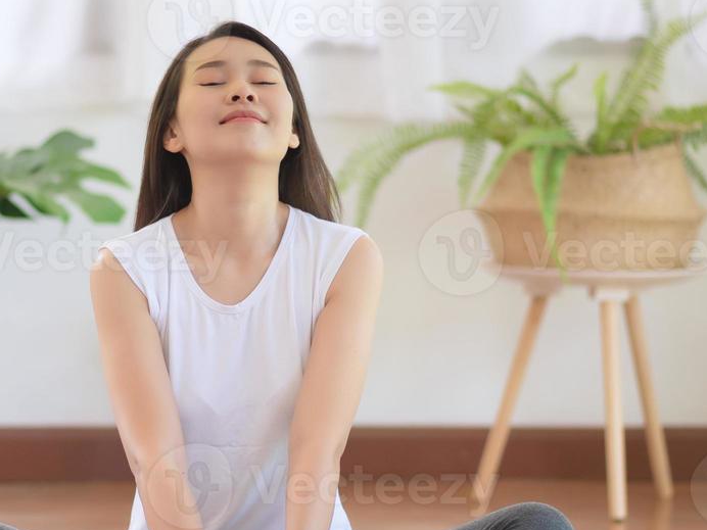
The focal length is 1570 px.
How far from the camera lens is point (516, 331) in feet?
9.84

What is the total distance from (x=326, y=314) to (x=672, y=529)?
3.65 feet

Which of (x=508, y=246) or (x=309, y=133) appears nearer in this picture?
(x=309, y=133)

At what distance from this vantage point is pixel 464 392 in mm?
2997

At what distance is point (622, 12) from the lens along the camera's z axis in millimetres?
2914

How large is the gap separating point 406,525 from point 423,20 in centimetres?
92

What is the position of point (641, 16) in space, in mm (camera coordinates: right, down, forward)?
(524, -453, 2916)

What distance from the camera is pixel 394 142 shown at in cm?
270

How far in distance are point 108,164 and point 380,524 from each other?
2.85 feet

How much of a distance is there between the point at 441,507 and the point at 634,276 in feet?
1.72

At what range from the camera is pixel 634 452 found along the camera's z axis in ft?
9.79

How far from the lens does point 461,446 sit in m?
2.97

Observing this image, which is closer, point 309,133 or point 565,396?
point 309,133

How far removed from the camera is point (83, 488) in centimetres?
288

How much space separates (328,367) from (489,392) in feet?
4.50

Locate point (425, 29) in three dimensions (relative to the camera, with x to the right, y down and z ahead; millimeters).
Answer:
(130, -429, 2882)

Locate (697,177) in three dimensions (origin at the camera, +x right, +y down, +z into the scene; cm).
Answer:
(59, -15, 274)

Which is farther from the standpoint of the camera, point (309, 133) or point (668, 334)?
point (668, 334)

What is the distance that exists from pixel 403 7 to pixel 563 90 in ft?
1.12

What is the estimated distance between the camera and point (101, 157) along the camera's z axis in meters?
2.94

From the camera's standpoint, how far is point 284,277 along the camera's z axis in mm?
1734
